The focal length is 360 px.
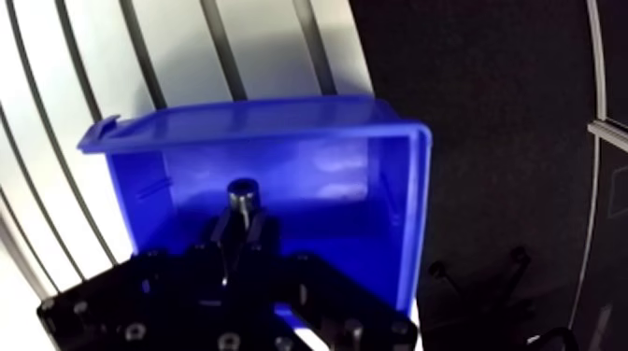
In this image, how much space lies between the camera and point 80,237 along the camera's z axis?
0.248 meters

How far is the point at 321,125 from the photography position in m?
0.136

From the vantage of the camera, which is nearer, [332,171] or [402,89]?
[332,171]

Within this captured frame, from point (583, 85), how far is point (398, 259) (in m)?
1.390

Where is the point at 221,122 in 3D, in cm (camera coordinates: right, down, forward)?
(-3.9, -2.8, 15.4)

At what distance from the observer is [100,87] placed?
7.79 inches

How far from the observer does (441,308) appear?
1463 millimetres

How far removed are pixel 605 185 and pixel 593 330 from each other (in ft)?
3.586

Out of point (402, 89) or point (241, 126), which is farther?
point (402, 89)

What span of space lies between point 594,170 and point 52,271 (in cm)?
171.7

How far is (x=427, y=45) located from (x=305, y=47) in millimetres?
980

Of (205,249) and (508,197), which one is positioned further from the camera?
(508,197)

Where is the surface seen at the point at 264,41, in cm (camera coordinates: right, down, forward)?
(-2.6, -8.0, 18.6)

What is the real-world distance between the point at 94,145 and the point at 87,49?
0.095 m

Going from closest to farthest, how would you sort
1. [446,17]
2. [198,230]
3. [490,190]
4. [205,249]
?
1. [205,249]
2. [198,230]
3. [446,17]
4. [490,190]

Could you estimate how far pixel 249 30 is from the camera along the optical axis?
7.24 inches

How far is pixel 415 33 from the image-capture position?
100.4cm

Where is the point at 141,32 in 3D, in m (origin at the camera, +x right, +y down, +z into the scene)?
(-0.104, -0.095, 0.189)

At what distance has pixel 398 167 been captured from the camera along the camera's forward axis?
0.161m

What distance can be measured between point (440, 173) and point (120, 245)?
1.127 m

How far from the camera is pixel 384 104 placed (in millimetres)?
174

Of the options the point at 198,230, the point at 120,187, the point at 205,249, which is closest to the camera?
the point at 205,249

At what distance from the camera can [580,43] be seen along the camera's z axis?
968mm
